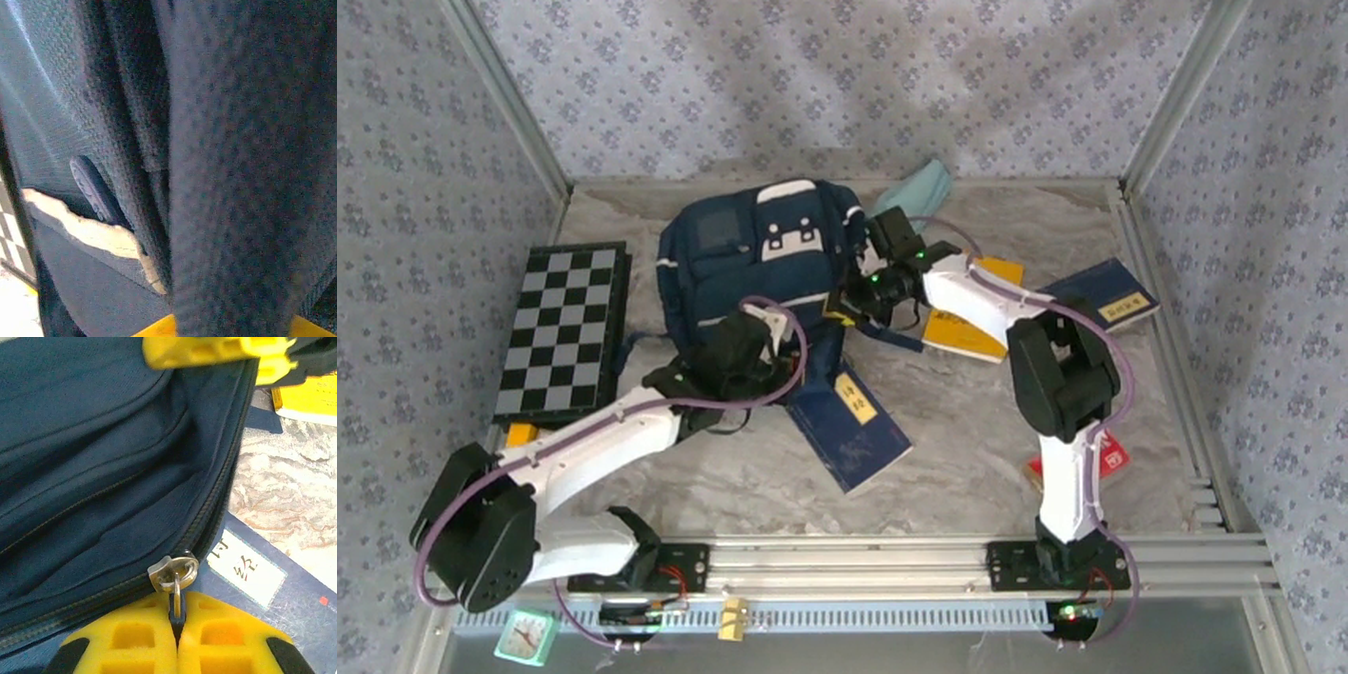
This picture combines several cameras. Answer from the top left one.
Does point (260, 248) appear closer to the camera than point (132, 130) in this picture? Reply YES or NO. YES
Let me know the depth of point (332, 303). approximately 10.4 cm
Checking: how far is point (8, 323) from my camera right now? approximately 64.8 cm
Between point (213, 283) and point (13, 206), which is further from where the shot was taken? point (13, 206)
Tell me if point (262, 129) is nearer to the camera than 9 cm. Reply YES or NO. YES
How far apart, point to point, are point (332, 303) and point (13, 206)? approximately 38.9 cm
